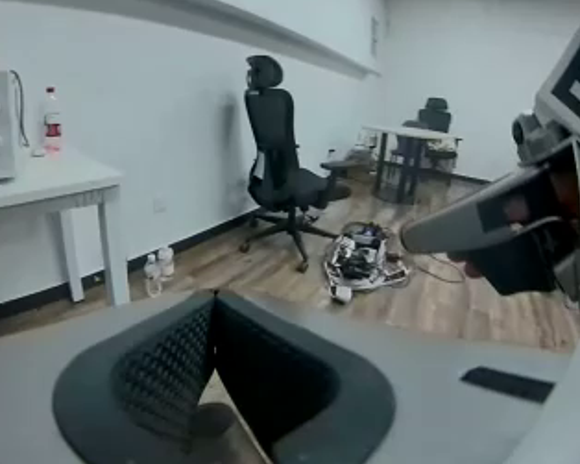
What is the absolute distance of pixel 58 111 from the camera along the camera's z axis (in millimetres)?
734

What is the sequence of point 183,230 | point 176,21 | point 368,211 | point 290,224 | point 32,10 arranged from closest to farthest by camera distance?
point 32,10, point 176,21, point 183,230, point 290,224, point 368,211

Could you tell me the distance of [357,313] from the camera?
1.456m

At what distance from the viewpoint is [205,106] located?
56.73 inches

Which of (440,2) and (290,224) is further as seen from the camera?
(440,2)

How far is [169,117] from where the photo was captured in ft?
4.093

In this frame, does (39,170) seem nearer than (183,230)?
Yes

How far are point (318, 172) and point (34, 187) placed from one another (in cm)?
295.0

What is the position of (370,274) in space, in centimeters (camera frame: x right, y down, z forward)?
(45.2, 24.4, 165.2)

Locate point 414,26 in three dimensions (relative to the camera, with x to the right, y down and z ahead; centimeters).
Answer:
(214.7, -297.9, 359.4)

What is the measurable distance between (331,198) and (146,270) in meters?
1.102

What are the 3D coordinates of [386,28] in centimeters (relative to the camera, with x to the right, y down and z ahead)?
(176.7, -310.8, 378.7)

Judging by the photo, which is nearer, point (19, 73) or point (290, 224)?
point (19, 73)

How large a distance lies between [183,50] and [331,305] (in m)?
1.537

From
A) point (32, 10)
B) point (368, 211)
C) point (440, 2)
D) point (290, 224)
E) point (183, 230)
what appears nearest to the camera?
point (32, 10)

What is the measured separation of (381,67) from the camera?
156.67 inches

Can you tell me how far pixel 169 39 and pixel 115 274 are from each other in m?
1.143

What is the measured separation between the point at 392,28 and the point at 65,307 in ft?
17.221

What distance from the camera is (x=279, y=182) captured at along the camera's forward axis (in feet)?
5.148

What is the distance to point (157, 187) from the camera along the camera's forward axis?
4.446 ft

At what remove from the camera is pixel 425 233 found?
186 millimetres

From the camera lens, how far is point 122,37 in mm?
853

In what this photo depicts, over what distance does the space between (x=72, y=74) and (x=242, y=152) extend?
1263 millimetres
